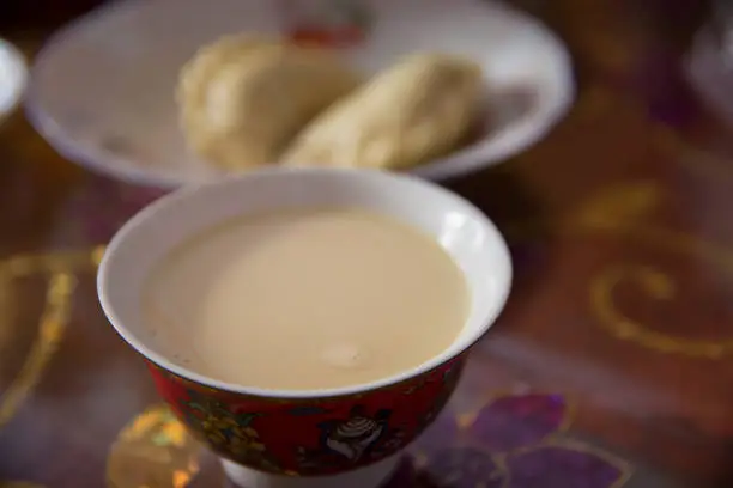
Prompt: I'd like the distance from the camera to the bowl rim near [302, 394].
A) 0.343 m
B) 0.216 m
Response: A

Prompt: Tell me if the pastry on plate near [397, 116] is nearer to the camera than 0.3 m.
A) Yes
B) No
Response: B

